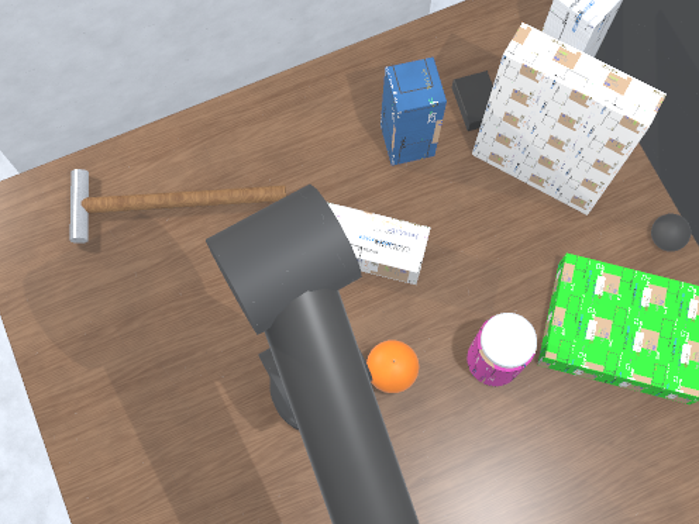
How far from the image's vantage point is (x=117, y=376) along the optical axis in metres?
1.427

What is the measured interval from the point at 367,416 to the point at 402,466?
19.54 inches

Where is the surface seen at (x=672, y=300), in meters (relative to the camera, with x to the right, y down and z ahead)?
(0.462, 0.055, 1.404)

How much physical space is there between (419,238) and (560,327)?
0.775 ft

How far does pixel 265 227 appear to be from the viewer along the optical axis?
0.898 metres

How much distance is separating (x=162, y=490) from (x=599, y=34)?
3.006 ft

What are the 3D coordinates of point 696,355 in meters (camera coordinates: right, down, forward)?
(0.488, 0.132, 1.381)

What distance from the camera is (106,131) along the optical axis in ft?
7.240

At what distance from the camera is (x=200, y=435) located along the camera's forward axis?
140.3 cm

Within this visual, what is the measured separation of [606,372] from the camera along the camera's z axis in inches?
54.09

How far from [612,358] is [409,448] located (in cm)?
31.3

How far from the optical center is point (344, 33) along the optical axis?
2.250 meters

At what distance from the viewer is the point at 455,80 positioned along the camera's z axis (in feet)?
5.036

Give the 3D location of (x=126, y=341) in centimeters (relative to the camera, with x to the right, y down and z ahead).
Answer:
(-32.8, 11.7, 144.2)

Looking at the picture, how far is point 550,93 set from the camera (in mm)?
1248

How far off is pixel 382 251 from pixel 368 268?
4.6 cm

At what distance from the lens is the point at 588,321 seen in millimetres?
1395
